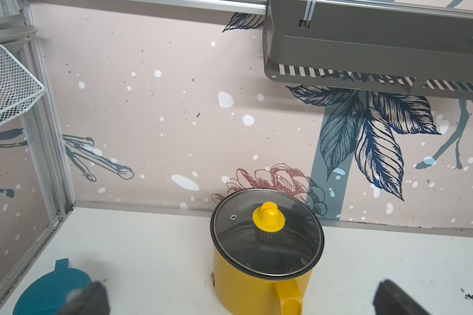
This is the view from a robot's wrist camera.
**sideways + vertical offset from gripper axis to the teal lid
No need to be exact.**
left 0.24 m, down 0.23 m

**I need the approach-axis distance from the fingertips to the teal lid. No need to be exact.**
0.16 m

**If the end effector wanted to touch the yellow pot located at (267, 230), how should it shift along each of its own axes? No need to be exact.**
right 0.04 m, down 0.20 m, forward 0.24 m

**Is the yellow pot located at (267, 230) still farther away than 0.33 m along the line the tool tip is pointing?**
no

